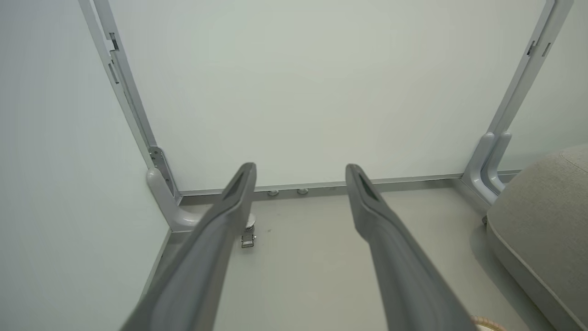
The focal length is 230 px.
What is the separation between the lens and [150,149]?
1.844 feet

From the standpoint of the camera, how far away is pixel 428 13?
45.7cm

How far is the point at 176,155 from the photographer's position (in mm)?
585

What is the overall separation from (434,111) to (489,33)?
207mm

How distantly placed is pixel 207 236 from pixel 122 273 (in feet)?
1.44

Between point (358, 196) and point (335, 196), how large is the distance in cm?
68.7

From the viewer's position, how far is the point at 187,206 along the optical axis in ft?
2.30

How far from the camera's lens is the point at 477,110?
60.9cm

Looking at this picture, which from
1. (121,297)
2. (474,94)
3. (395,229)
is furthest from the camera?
(474,94)

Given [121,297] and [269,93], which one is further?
[269,93]

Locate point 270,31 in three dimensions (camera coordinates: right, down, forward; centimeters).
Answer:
(-4.9, -25.4, 44.6)

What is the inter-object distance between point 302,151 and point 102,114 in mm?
434

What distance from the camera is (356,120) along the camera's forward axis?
0.58 metres

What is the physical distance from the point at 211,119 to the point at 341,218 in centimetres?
46.5

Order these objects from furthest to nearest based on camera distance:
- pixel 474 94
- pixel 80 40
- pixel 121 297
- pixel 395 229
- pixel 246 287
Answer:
pixel 474 94
pixel 246 287
pixel 121 297
pixel 80 40
pixel 395 229

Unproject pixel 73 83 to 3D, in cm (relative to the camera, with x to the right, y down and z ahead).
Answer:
(-30.3, -10.2, 28.8)

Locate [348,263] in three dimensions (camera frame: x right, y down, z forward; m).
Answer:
(0.136, 0.267, 0.562)

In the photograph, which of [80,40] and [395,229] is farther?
[80,40]

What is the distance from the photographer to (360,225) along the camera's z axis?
87 millimetres

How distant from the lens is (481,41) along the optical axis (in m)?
0.50

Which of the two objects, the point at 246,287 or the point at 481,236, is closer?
the point at 246,287

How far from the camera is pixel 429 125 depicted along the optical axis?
619 mm

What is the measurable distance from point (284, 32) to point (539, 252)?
66.4cm
